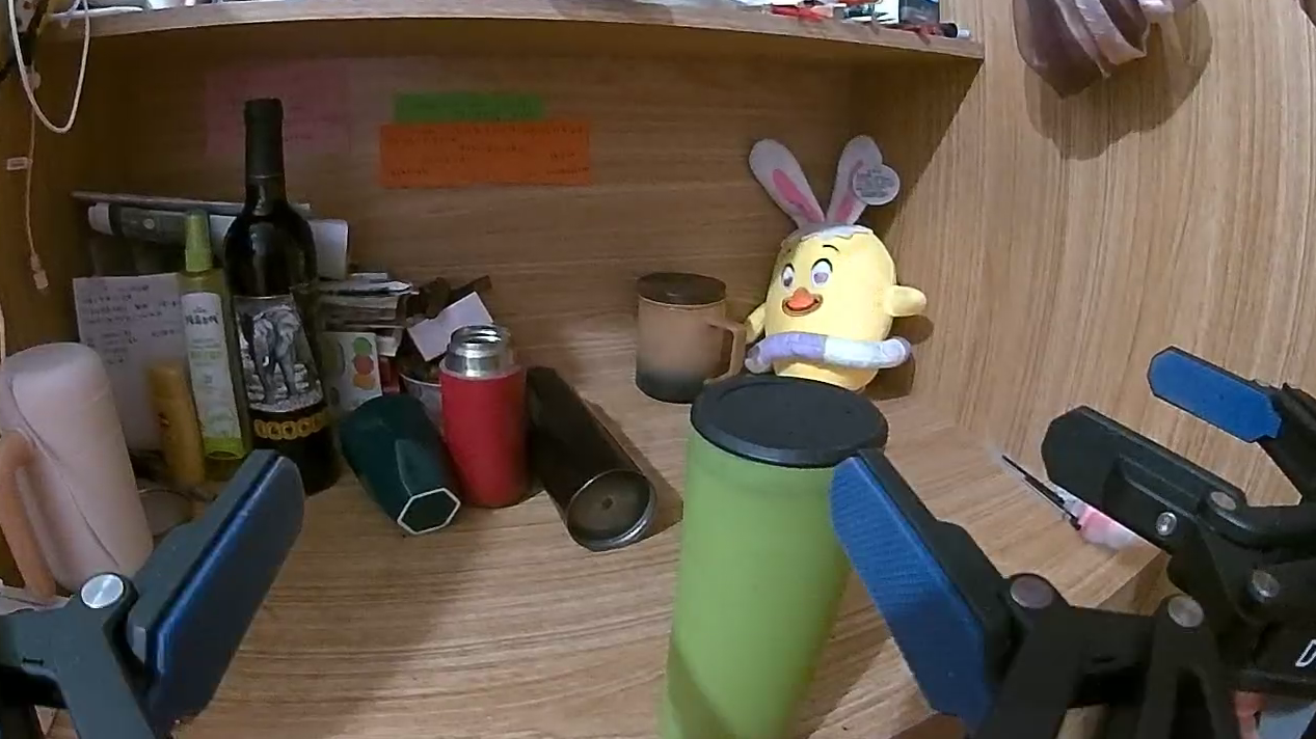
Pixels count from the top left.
depth to the yellow plush chick at (830, 308) (metres) ... 0.583
the red flask span across (metres) ... 0.058
closer to viewer the wine bottle at (270, 238) vs the brown mug ... wine bottle
